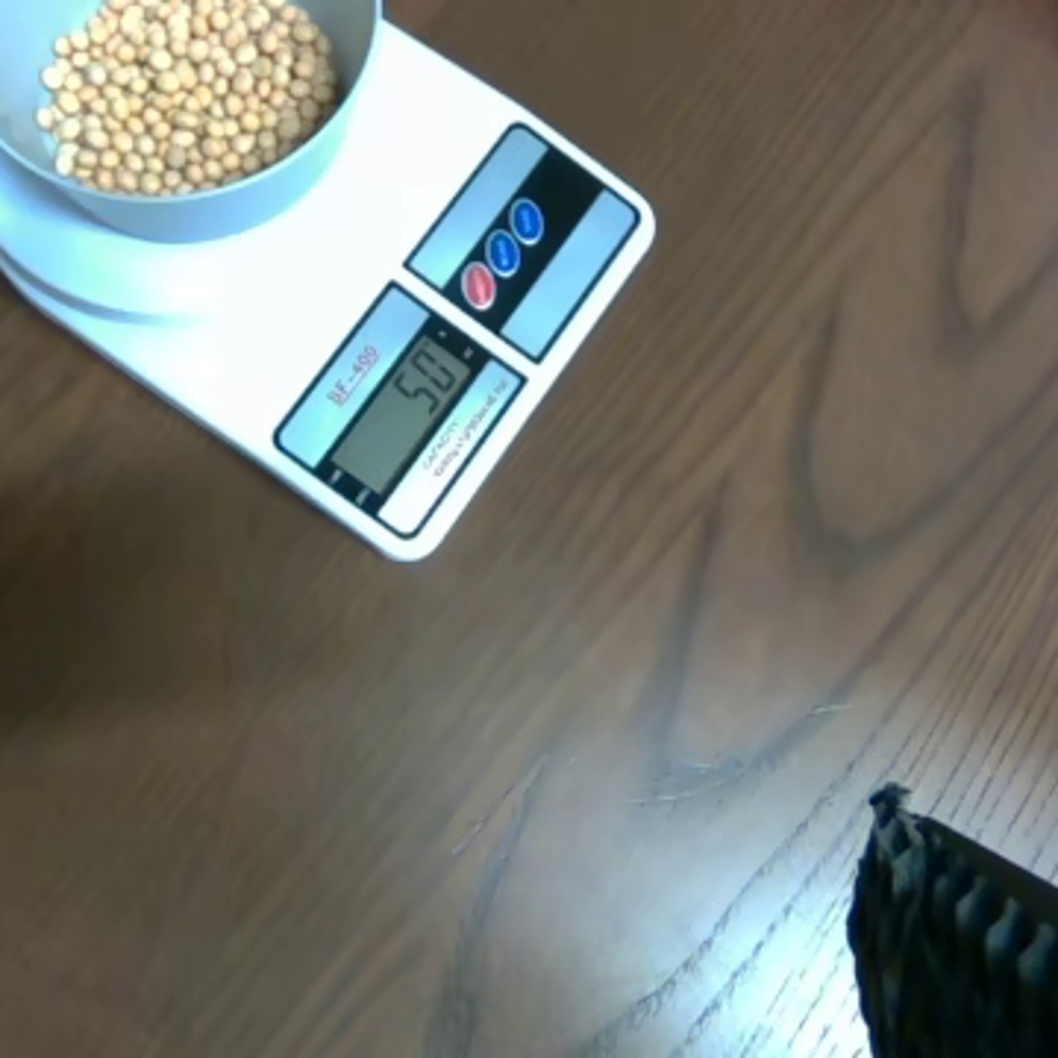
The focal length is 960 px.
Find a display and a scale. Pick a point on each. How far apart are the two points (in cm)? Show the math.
Display: at (427, 380), depth ≈ 30.8 cm
Scale: at (362, 333), depth ≈ 30.7 cm
Gap in the image plane ≈ 2.6 cm
Depth gap = 30.8 − 30.7 = 0.1 cm
Total distance = √(gap in the image plane² + depth gap²) = √(2.6² + 0.1²) = 2.6 cm
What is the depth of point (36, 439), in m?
0.318
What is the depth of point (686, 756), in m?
0.304
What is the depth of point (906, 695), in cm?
31.1
